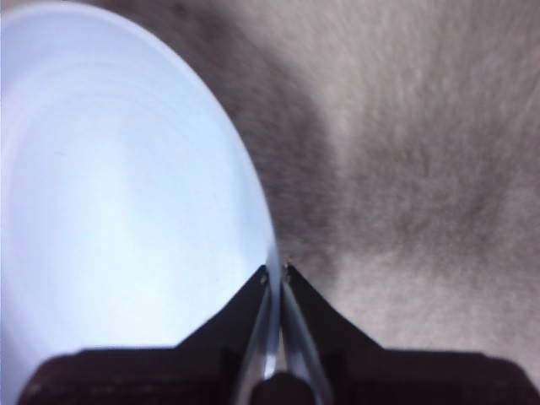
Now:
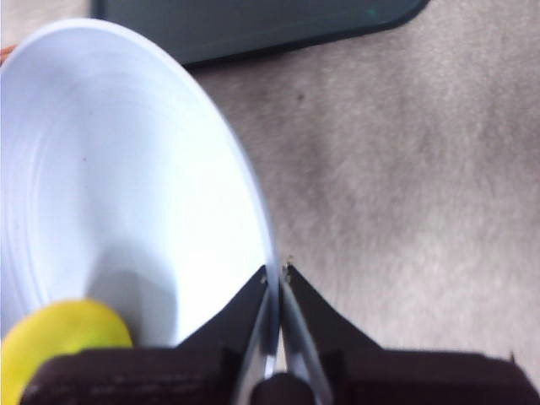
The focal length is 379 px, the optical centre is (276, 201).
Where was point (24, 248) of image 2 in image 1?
out of view
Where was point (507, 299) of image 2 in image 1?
[429, 305]
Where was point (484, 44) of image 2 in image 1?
out of view
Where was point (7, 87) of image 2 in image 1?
out of view
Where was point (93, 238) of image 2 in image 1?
out of view
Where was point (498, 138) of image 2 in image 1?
[441, 96]
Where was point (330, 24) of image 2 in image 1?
out of view
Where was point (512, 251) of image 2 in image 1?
[441, 246]
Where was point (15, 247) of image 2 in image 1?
out of view
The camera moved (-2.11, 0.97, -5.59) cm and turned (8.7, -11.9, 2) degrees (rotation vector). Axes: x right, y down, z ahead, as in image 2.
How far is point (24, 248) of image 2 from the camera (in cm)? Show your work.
Match in image 1: out of view, so can't triangulate
Depth by eye ~ 20.2 cm
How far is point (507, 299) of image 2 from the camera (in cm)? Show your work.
Match in image 1: (429, 305)
Lens distortion: small
Without the rotation = (429, 305) rotated by (-8.7, 11.9, -2) degrees = (549, 380)
Shift in y = 380 - 299 = 81 px
Pixels from centre = 380 - 201 = 179 px
Depth = (focal length * move down - pixels from centre * move ahead) / shift = (379 * 0.97 - 179 * (-5.59)) / 81 = (367.63 - (-1000.61)) / 81 = 1368.24 / 81 = 16.9 cm
